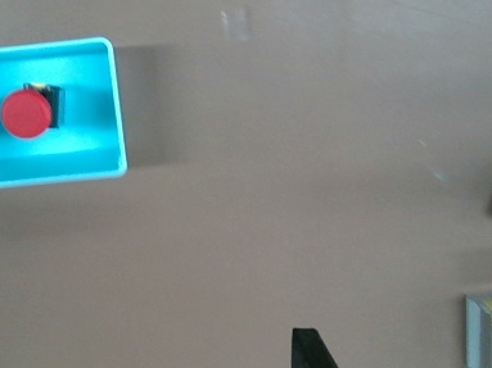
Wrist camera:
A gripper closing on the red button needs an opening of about 1.5 inches.
